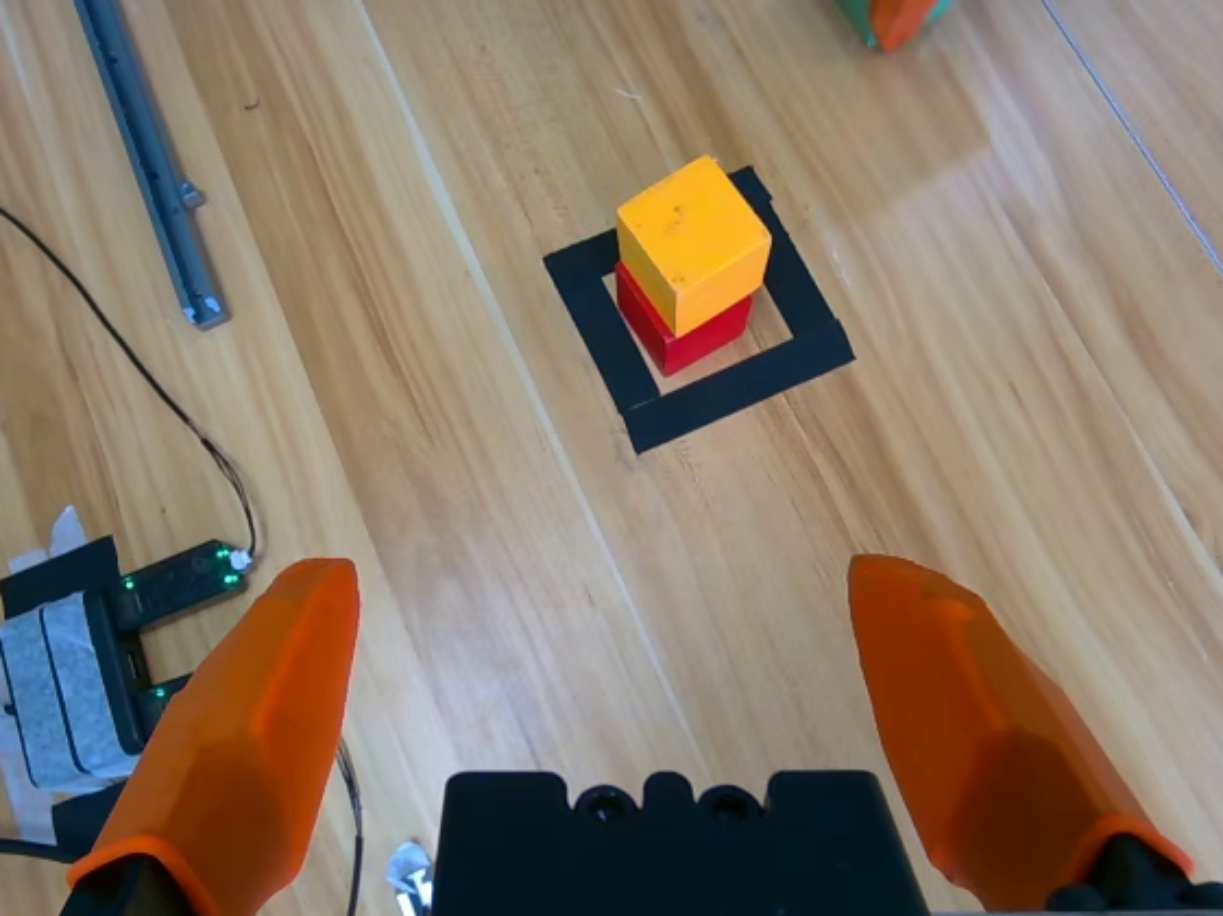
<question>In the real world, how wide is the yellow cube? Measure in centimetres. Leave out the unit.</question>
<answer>4.8</answer>
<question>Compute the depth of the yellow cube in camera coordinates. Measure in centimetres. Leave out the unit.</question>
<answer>29.8</answer>
